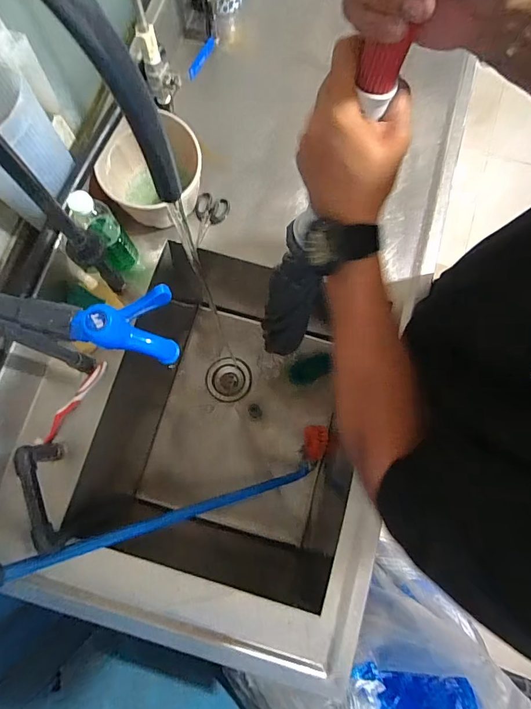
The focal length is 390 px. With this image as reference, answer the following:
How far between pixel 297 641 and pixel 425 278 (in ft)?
2.02

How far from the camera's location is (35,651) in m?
0.69

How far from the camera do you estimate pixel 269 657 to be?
0.56 meters

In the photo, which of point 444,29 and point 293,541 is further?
point 293,541

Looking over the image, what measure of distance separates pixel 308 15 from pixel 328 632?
1157 millimetres

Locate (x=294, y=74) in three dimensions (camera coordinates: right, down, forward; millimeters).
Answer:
(60, -569, 790)

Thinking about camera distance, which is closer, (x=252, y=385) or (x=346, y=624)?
(x=346, y=624)

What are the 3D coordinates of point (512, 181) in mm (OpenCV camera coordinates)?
(1076, -752, 1694)

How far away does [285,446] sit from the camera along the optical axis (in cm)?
97.8

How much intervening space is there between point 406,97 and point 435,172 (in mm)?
517

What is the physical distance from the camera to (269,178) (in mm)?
732

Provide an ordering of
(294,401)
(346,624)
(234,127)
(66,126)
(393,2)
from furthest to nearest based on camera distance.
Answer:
(294,401) > (234,127) > (66,126) > (346,624) > (393,2)

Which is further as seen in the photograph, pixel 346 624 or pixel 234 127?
pixel 234 127

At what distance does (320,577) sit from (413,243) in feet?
2.13

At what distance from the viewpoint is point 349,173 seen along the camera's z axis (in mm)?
311

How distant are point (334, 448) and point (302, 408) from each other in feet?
0.46

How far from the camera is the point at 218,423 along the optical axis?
1.00m

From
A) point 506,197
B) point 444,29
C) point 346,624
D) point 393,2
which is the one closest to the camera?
point 393,2

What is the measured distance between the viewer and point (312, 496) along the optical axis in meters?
0.91

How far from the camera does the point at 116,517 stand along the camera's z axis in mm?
871

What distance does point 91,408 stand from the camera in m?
0.68

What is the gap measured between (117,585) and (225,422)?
0.47 m

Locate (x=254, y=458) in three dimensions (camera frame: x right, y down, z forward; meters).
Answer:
(-0.030, 0.274, 1.030)
